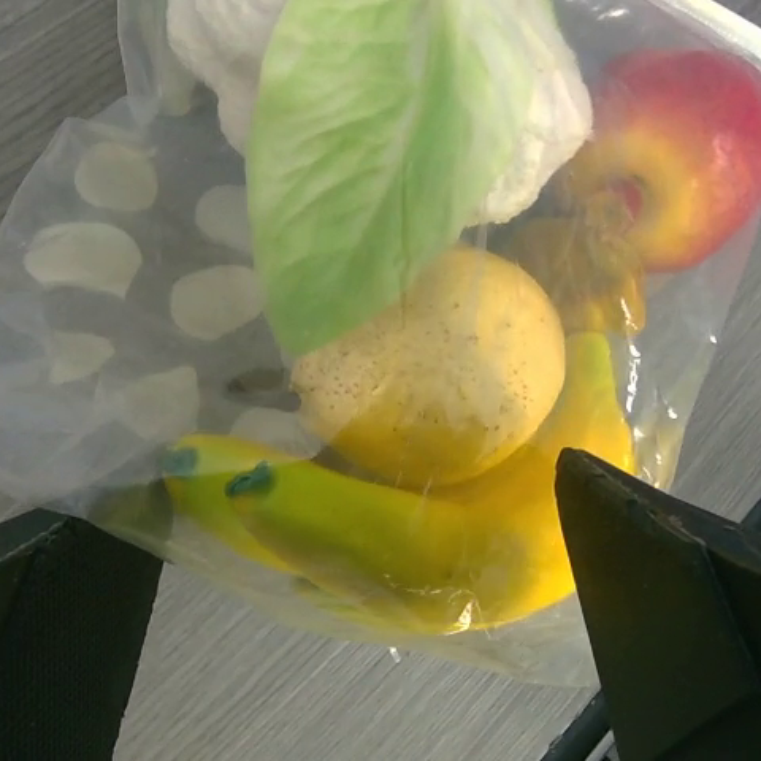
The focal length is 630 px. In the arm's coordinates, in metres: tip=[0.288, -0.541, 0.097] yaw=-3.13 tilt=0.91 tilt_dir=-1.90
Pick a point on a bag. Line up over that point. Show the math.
Bag: pixel (303, 308)
Going straight down, the gripper lands at: (374, 460)
Error right in the picture ≈ -0.022 m
Error up in the picture ≈ 0.034 m
Picture right, in the arm's axes = (cos(yaw), sin(yaw)) = (cos(-3.13), sin(-3.13)) = (-1.000, -0.012)
Picture up, in the arm's axes = (-sin(yaw), cos(yaw)) = (0.012, -1.000)
Move = error right × picture right + error up × picture up = -0.022 × (-1.000, -0.012) + 0.034 × (0.012, -1.000) = (0.022, -0.034) m
Goal = tip + move = (0.288, -0.541) + (0.022, -0.034) = (0.310, -0.575) m
Distance to move = √(0.022² + (-0.034)²) = 0.040 m
Lined up before moving (within 0.02 m)? 0.040 ≥ 0.02, so no
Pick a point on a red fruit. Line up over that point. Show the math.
Red fruit: pixel (684, 143)
Going straight down, the gripper lands at: (374, 460)
Error right in the picture ≈ 0.108 m
Error up in the picture ≈ 0.093 m
Picture right, in the arm's axes = (cos(yaw), sin(yaw)) = (cos(-3.13), sin(-3.13)) = (-1.000, -0.012)
Picture up, in the arm's axes = (-sin(yaw), cos(yaw)) = (0.012, -1.000)
Move = error right × picture right + error up × picture up = 0.108 × (-1.000, -0.012) + 0.093 × (0.012, -1.000) = (-0.107, -0.094) m
Goal = tip + move = (0.288, -0.541) + (-0.107, -0.094) = (0.181, -0.635) m
Distance to move = √((-0.107)² + (-0.094)²) = 0.142 m
Lined up before moving (within 0.02 m)? 0.142 ≥ 0.02, so no
